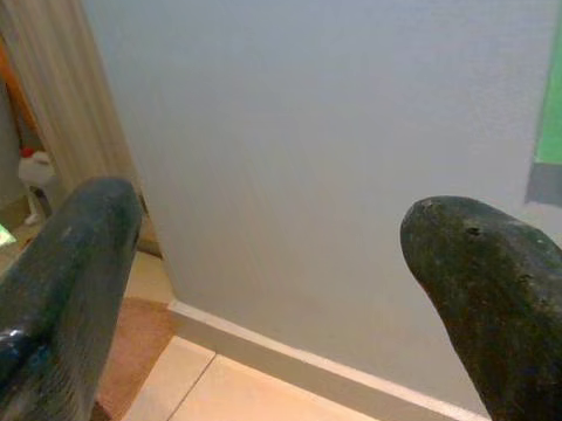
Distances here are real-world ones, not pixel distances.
range point 165,331 to point 247,48: 68.4 cm.
closer to camera (point 165,331 vs point 375,107): Point 375,107.
point 555,414 z-depth: 6.5 cm.
distance camera to point 165,330: 101.2 cm.
point 247,48 z-depth: 53.2 cm.
